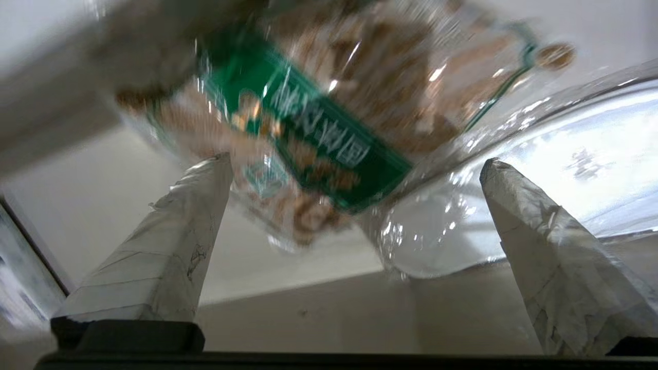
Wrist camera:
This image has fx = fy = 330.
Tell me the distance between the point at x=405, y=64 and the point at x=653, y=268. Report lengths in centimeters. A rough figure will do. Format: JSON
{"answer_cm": 22}

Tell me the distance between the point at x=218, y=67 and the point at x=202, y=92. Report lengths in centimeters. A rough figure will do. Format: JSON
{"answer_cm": 2}

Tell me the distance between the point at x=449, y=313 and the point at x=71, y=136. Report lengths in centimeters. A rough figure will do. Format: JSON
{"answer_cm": 40}

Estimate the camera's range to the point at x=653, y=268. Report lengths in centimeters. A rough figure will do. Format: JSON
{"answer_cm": 23}

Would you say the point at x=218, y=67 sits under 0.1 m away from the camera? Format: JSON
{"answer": false}

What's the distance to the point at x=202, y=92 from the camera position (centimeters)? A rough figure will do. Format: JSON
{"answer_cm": 23}

